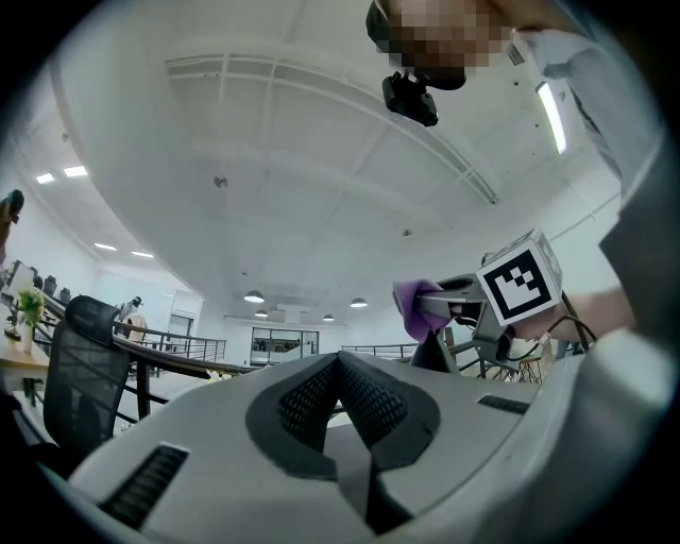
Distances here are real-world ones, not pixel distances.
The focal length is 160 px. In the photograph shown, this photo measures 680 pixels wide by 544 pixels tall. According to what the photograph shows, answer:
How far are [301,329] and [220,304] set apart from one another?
3673 millimetres

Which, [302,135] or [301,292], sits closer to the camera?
[302,135]

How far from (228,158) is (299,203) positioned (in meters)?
1.433

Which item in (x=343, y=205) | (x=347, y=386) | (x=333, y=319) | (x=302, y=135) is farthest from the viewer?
(x=333, y=319)

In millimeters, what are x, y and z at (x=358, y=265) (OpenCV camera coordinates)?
(519, -191, 4842)

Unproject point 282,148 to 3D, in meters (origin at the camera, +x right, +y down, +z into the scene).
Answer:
(-0.867, -1.803, 1.925)

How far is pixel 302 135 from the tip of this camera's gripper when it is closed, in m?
2.636

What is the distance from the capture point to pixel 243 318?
635.0cm

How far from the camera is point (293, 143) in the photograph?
1895mm

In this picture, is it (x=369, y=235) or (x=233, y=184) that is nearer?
(x=233, y=184)

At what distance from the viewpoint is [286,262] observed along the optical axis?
14.799 ft

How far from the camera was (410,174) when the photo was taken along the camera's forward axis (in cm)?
237.2

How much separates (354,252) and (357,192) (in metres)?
1.816

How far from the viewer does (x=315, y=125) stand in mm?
1694

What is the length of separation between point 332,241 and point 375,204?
141.0 centimetres

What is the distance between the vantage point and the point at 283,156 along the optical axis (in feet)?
6.722

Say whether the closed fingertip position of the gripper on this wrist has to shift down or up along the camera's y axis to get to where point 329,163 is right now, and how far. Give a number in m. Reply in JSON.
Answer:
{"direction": "up", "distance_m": 1.742}

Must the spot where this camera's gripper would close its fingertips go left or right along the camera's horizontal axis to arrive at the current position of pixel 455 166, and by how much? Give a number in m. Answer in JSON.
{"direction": "right", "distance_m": 1.780}

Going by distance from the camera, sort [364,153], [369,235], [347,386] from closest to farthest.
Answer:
1. [347,386]
2. [364,153]
3. [369,235]

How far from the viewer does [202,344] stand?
12.664 feet

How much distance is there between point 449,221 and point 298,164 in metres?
3.489

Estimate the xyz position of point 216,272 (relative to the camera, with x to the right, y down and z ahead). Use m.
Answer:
(-3.613, 0.034, 3.943)

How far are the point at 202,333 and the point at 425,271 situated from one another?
22.880 feet

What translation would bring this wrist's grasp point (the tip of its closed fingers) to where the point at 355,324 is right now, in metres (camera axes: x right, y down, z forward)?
(0.659, 2.509, 7.351)

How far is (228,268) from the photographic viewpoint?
4.303 m

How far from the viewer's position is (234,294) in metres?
5.642

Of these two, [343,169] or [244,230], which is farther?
[244,230]
